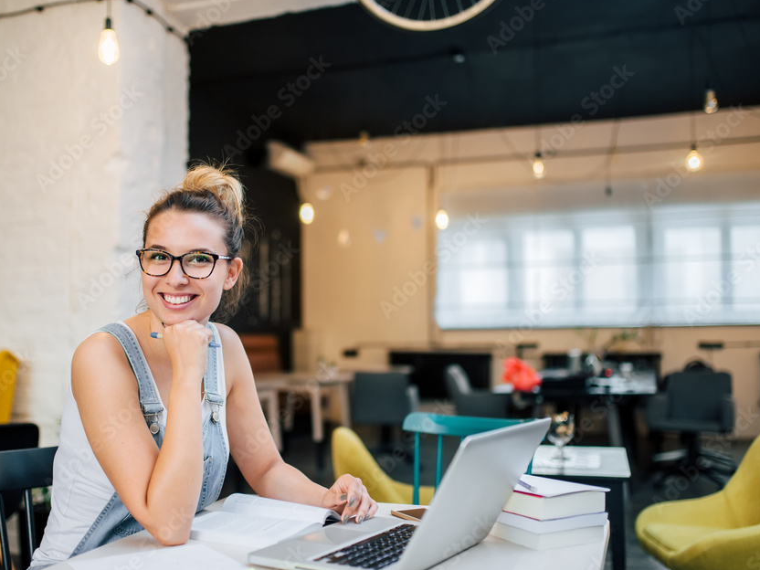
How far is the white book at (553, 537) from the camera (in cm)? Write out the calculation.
Edge pixels: (489, 535), (603, 538)
Physical size ≈ 22.2 cm
Apparent size = √((603 - 489)² + (538 - 535)²) = 114 px
Focal length ≈ 680 px
Distance from the camera = focal length × physical size / apparent size = 680 × 22.2 / 114 = 132.4 cm
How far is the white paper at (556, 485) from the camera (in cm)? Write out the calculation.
Edge pixels: (521, 476), (608, 491)
Physical size ≈ 18.6 cm
Apparent size = √((608 - 521)² + (491 - 476)²) = 88 px
Distance from the camera = focal length × physical size / apparent size = 680 × 18.6 / 88 = 143.7 cm
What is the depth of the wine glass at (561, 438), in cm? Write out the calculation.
Edge pixels: (566, 411), (555, 457)
Physical size ≈ 19.2 cm
Apparent size = √((566 - 555)² + (457 - 411)²) = 47 px
Distance from the camera = focal length × physical size / apparent size = 680 × 19.2 / 47 = 277.8 cm
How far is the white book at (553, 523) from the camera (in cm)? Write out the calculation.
Edge pixels: (497, 522), (605, 522)
Physical size ≈ 21.4 cm
Apparent size = 605 - 497 = 108 px
Distance from the camera = focal length × physical size / apparent size = 680 × 21.4 / 108 = 134.7 cm
